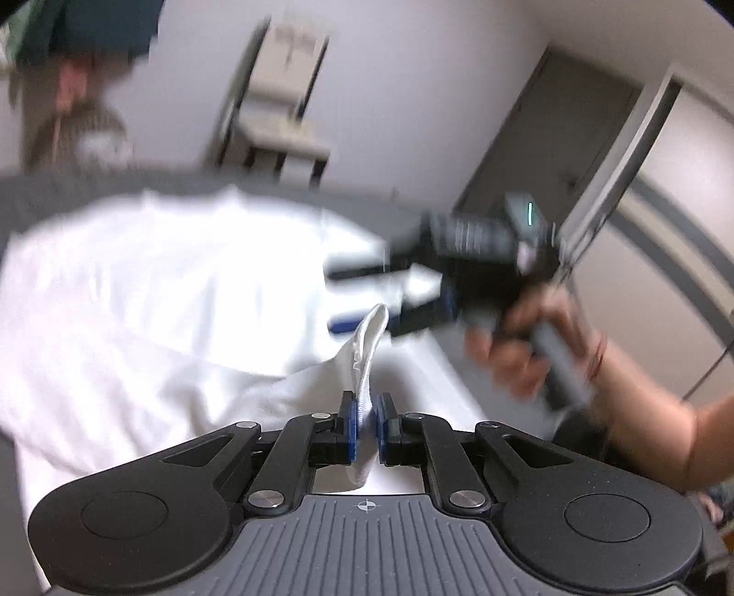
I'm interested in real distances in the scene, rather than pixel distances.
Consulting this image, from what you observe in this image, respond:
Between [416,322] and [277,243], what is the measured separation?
259 millimetres

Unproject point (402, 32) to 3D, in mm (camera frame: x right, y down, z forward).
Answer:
(221, -1589, 1421)

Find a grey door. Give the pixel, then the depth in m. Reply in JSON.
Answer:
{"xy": [550, 137], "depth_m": 2.069}

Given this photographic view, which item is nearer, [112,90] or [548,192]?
[112,90]

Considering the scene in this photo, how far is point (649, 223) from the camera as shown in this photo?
4.755 ft

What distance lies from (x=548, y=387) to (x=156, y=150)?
5.699 feet

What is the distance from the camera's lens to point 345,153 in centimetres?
186.5

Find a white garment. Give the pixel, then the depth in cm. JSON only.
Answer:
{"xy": [137, 293], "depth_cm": 25.1}

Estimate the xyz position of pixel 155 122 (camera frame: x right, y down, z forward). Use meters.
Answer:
(-0.944, -0.891, 1.170)

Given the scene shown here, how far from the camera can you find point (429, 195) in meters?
2.506

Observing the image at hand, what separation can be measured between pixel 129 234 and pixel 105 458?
24.6 centimetres

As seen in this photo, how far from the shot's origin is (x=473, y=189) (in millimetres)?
2680

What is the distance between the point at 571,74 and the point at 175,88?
2.699 m

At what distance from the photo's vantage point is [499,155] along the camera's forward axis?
2.442 metres

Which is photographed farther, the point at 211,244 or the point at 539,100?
the point at 539,100

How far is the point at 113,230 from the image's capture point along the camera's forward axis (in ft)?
0.944

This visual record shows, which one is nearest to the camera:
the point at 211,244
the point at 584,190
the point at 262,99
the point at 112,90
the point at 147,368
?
the point at 147,368

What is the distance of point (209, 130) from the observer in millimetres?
1355

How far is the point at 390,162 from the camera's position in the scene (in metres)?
2.086
